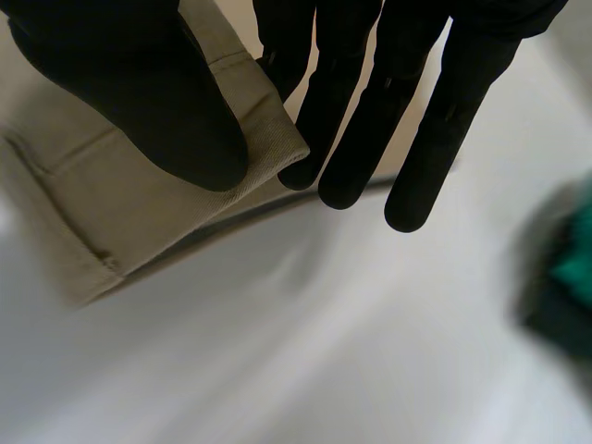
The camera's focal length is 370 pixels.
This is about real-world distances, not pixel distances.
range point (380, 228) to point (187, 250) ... 15.2 centimetres.
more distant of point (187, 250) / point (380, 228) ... Point (380, 228).
